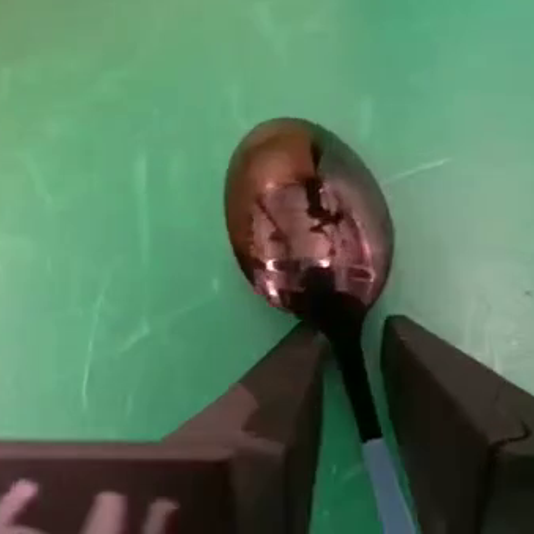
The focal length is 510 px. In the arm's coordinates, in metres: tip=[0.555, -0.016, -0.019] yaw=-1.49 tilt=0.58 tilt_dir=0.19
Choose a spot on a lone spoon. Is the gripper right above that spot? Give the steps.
Lone spoon: at (307, 222)
Going straight down, the gripper lands at: (359, 339)
Error right in the picture ≈ -0.009 m
Error up in the picture ≈ 0.021 m
Picture right, in the arm's axes = (cos(yaw), sin(yaw)) = (cos(-1.49), sin(-1.49)) = (0.081, -0.997)
Picture up, in the arm's axes = (-sin(yaw), cos(yaw)) = (0.997, 0.081)
Move = error right × picture right + error up × picture up = -0.009 × (0.081, -0.997) + 0.021 × (0.997, 0.081) = (0.020, 0.011) m
Goal = tip + move = (0.555, -0.016) + (0.020, 0.011) = (0.575, -0.005) m
Length of the move = √(0.020² + 0.011²) = 0.023 m
Lined up (within 0.02 m)? 0.023 ≥ 0.02, so no
